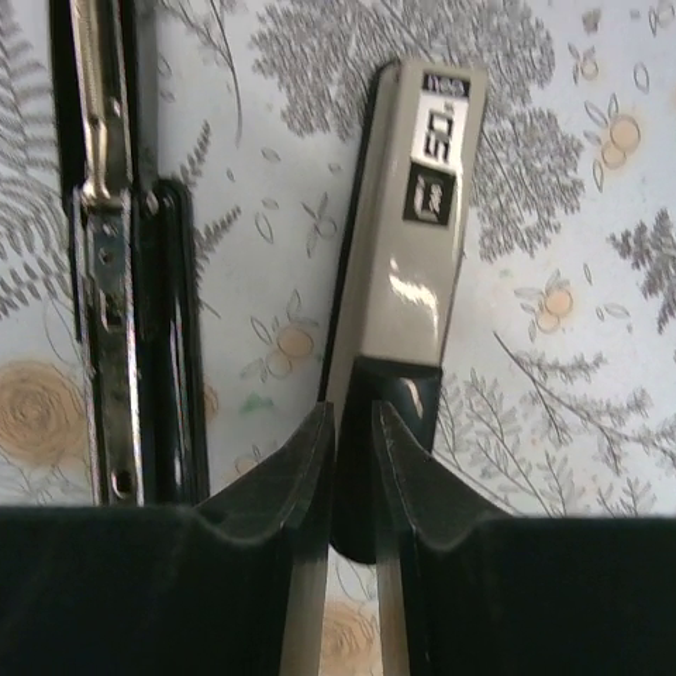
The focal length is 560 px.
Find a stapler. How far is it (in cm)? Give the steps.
Pixel: (402, 257)
Edges: (354, 559), (431, 64)
Size in the image = √((431 − 354)² + (559 − 64)²) = 501 px
Actual size ≈ 13.8 cm
Depth = focal length × actual size ÷ size in the image = 560 × 13.8 ÷ 501 = 15.4 cm
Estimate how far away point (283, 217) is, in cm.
18.5
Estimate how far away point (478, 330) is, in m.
0.197
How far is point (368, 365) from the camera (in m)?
0.148
